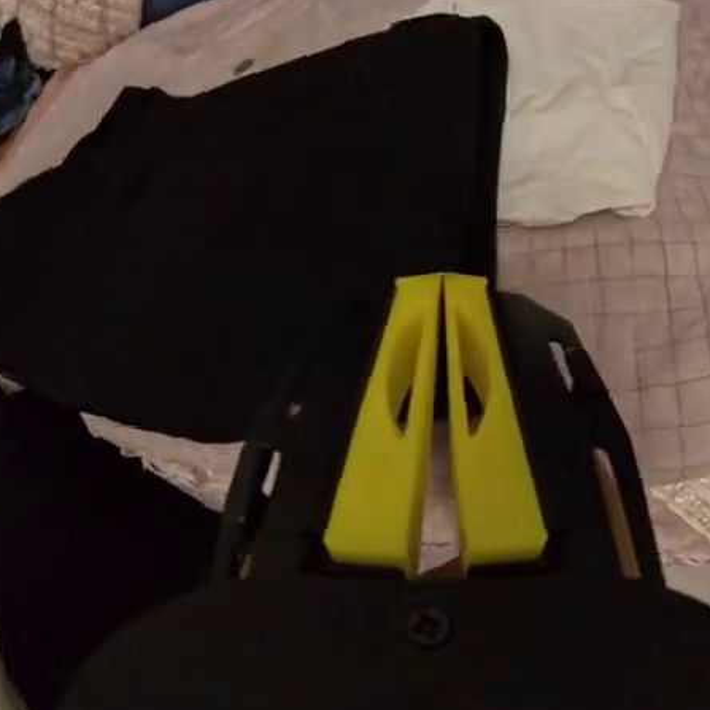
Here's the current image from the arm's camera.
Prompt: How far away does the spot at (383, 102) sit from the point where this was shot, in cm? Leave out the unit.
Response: 39.8

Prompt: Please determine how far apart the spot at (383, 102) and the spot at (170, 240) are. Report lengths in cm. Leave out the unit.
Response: 28.9

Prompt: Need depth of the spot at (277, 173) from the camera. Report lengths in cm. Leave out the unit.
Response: 45.4

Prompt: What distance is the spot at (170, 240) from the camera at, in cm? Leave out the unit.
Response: 50.5

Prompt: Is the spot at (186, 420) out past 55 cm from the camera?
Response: No.

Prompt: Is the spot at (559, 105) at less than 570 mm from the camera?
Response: Yes.

